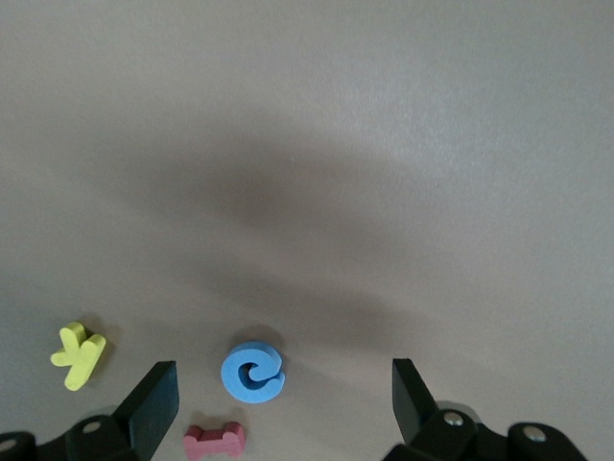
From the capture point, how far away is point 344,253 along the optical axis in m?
0.177

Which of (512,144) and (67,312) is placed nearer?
(512,144)

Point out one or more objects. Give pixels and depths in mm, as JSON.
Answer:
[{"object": "yellow letter", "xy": [79, 355], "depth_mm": 193}, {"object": "red letter", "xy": [216, 439], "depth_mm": 199}]

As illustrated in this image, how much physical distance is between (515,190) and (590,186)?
0.105 feet

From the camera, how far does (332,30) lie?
157 millimetres

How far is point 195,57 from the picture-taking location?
16.3 centimetres

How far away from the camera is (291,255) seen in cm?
18.0

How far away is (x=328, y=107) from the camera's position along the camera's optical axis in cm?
16.4

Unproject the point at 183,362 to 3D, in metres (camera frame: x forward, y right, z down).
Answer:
(0.197, -0.067, 0.070)

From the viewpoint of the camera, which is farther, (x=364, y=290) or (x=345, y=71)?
(x=364, y=290)

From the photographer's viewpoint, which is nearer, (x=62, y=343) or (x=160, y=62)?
(x=160, y=62)

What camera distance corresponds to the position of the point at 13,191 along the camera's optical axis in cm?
18.3

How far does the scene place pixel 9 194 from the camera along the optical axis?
0.602 feet

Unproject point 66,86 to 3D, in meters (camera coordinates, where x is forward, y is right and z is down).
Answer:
(0.170, -0.112, -0.067)

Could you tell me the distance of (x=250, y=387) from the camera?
0.622ft

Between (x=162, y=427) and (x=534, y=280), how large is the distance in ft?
0.562

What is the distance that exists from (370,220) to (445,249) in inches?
1.48

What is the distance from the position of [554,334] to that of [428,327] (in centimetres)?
6.0
